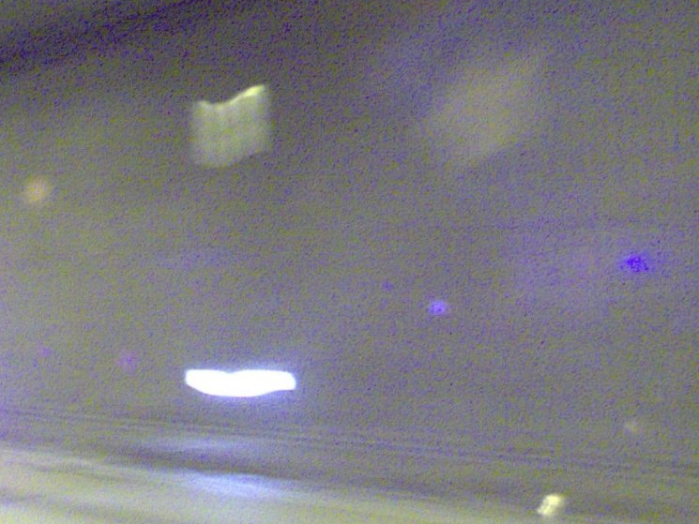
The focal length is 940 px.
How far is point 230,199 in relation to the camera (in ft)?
33.9

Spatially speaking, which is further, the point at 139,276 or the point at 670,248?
the point at 139,276

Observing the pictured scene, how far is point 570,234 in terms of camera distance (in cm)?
835

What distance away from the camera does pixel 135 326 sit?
11173mm

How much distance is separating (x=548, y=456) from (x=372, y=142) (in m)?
3.29

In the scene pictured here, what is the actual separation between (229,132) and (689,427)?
5450mm

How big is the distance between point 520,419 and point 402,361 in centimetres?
123

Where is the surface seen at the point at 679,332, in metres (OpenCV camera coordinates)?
(2.58, 0.56, 7.88)

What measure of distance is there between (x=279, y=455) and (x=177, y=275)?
250 centimetres

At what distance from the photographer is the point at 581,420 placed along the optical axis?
829 centimetres

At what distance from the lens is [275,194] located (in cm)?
1001

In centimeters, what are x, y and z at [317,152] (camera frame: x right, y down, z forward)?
(-36, -109, 974)

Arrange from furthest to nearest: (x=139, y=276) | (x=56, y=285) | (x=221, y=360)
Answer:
(x=56, y=285) > (x=139, y=276) > (x=221, y=360)

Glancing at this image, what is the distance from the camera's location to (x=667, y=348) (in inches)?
313

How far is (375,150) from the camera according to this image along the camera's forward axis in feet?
30.7

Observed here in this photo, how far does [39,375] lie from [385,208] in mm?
5697

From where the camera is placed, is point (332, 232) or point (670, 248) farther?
point (332, 232)

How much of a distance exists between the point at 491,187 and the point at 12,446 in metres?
6.36

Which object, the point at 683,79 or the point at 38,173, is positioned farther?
the point at 38,173

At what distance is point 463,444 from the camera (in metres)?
8.84

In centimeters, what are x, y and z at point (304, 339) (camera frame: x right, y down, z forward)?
(-49, 79, 976)

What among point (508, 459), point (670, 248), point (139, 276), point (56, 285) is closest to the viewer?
point (670, 248)

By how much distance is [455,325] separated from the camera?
891 cm
